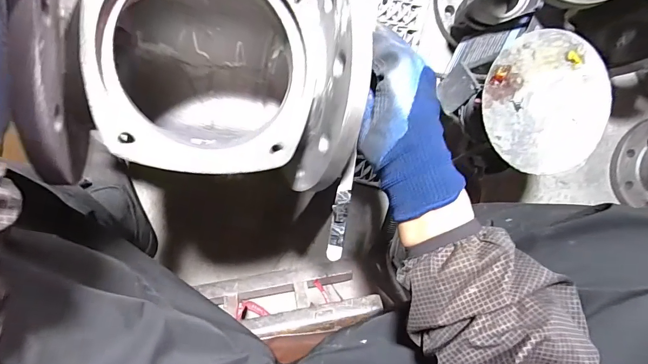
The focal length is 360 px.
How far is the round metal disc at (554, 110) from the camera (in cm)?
44.6
